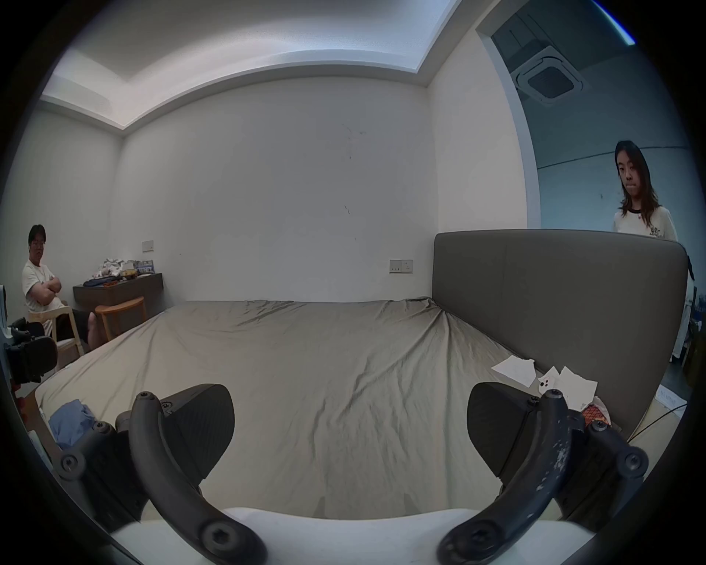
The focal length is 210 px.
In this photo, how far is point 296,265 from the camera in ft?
4.64

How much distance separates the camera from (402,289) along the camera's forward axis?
1.51 m

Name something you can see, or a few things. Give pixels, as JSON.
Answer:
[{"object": "bunched blue cloth", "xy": [71, 417]}]

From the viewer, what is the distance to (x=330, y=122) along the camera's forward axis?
4.069 feet

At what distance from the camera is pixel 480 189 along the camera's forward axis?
0.92m

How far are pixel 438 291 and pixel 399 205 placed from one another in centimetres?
67.4

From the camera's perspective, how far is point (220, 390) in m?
0.07

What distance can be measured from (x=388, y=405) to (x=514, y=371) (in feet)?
1.57

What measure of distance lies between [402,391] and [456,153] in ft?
4.53

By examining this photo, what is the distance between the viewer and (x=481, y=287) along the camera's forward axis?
35.76 inches

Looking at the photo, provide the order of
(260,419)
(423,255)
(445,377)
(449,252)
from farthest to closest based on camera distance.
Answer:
(423,255)
(449,252)
(445,377)
(260,419)

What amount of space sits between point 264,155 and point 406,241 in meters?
1.21

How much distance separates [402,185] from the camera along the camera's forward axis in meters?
1.38

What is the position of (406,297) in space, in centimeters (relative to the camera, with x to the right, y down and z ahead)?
(39.8, 10.6, 152.9)

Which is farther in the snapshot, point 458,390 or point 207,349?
point 207,349

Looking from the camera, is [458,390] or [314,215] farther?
[314,215]

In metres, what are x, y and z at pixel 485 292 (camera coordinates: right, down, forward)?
(0.636, 0.047, 0.880)

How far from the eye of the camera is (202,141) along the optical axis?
1.14 m
